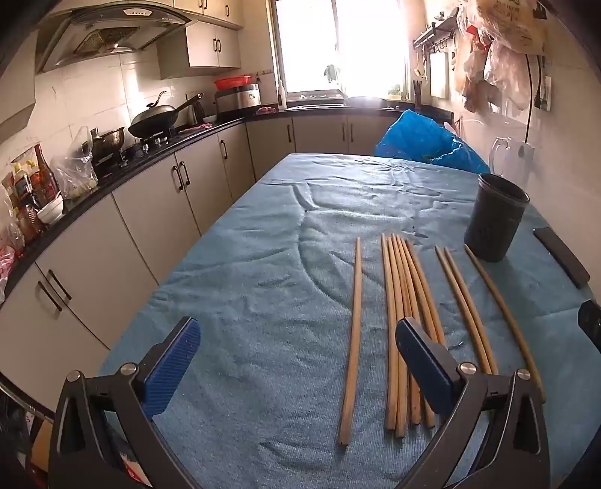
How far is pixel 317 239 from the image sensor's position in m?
0.301

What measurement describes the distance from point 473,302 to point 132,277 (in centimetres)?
104.0

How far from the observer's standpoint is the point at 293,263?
0.269 meters

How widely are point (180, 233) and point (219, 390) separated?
104.6 cm

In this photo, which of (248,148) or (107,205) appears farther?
(248,148)

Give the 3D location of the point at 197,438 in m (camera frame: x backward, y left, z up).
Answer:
(-0.118, 0.076, -0.140)

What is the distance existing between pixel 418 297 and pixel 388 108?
1.520 m

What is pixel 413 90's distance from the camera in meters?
1.358

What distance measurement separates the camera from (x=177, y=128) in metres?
1.403

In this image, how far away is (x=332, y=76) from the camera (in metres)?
1.381

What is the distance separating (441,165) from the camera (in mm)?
559

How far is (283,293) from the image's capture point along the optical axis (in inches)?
9.21

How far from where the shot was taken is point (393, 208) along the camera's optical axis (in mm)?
355

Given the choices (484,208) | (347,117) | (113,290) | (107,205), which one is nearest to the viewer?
(484,208)

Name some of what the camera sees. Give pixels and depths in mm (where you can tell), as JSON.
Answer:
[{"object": "cup", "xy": [496, 218]}, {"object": "kitchen counter", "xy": [115, 181], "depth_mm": 628}]

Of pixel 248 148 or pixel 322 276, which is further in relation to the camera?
pixel 248 148

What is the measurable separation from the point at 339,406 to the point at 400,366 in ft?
0.192

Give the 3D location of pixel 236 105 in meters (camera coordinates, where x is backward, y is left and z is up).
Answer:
(-1.336, 0.436, 1.022)
